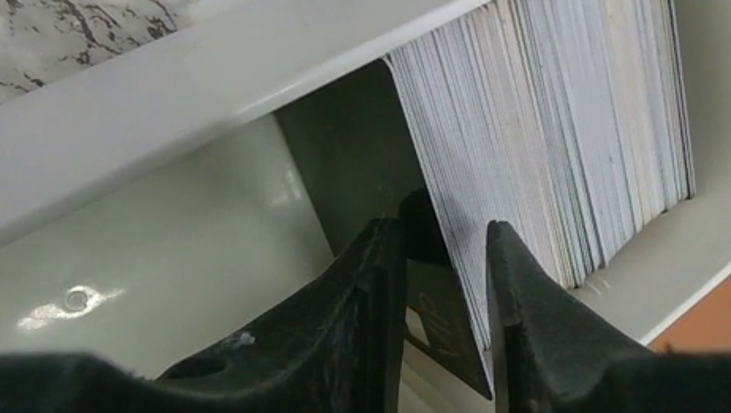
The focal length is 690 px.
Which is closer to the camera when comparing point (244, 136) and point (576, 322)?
point (576, 322)

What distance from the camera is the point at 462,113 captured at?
143 mm

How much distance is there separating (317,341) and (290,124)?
0.100 m

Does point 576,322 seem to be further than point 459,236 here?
No

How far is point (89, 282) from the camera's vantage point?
174mm

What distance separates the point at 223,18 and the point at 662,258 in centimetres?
12.9

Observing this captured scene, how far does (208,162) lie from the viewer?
6.98 inches

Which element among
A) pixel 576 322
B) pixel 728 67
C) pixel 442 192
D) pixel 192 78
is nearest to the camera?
pixel 576 322

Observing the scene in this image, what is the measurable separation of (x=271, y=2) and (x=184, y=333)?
0.087 m

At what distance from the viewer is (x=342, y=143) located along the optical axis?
6.33 inches

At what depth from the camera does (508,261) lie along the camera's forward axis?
0.112 metres

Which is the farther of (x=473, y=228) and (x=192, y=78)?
(x=473, y=228)

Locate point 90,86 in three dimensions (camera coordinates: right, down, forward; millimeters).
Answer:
(-55, -25, 146)

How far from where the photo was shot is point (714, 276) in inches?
6.69

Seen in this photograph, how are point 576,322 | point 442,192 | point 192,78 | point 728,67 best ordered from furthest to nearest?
point 728,67 → point 442,192 → point 192,78 → point 576,322

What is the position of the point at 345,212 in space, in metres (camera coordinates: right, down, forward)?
(-0.004, 0.001, 0.178)

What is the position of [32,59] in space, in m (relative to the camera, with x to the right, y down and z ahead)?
(-0.072, -0.032, 0.159)

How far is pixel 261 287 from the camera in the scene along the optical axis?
19.4cm

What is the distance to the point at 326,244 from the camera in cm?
19.8

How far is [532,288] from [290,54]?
0.181 ft

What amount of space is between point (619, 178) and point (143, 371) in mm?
132

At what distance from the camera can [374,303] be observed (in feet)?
0.340

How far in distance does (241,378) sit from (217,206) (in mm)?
115
